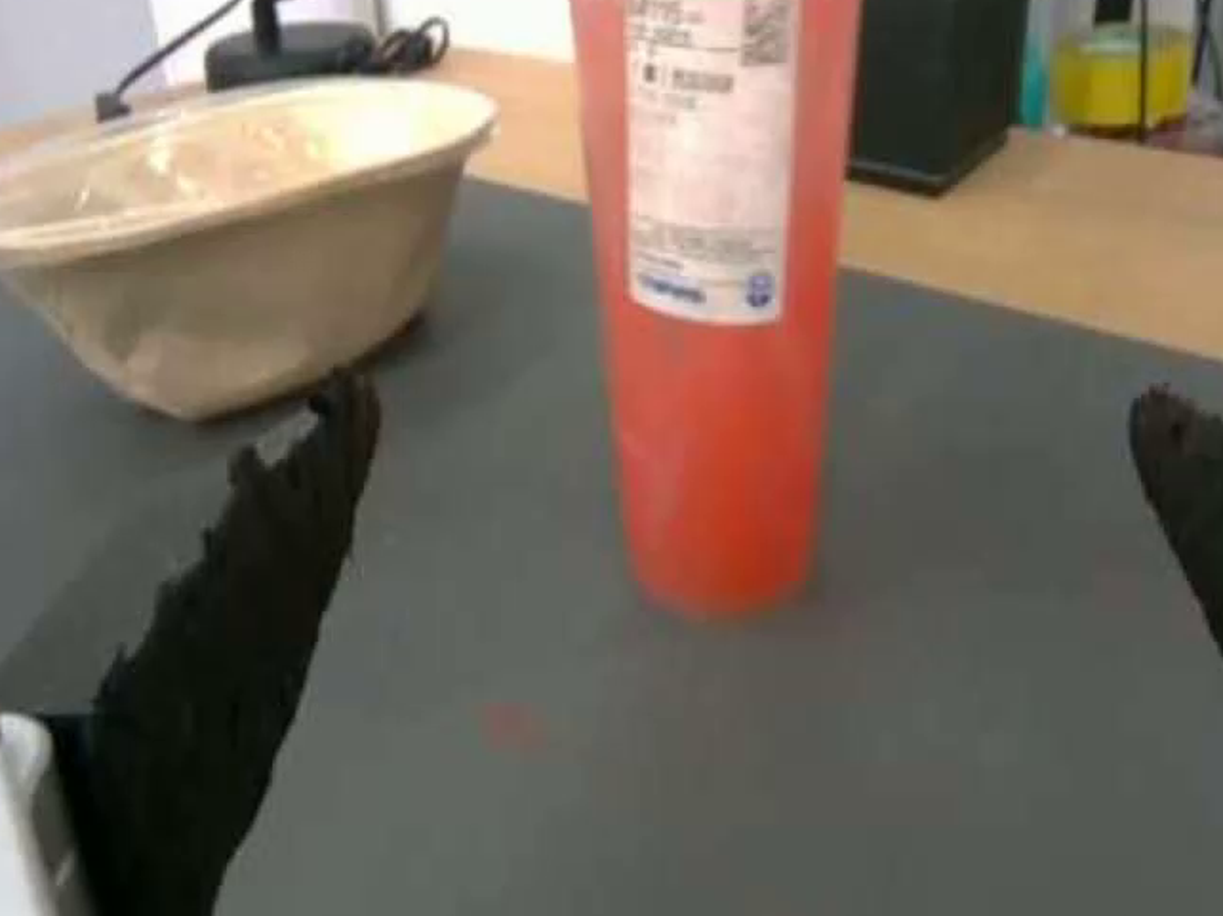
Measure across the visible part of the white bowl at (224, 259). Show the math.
Real size: about 12.2 cm
Opposite edges: (182, 105), (263, 399)
Size in the image = sqrt((263 - 182)^2 + (399 - 105)^2) = 305 px
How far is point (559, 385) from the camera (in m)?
0.331
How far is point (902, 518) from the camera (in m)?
0.272
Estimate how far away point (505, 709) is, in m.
0.223
